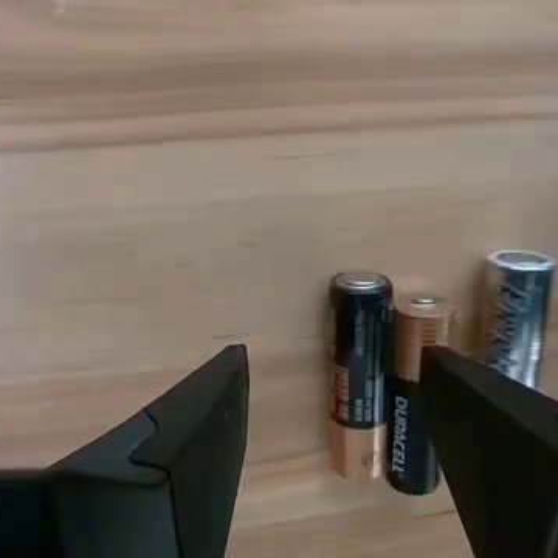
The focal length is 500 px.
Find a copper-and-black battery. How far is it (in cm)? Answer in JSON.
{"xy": [422, 323], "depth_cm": 11.0}
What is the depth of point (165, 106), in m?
0.10
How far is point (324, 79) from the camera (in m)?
0.10
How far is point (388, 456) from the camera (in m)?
0.12
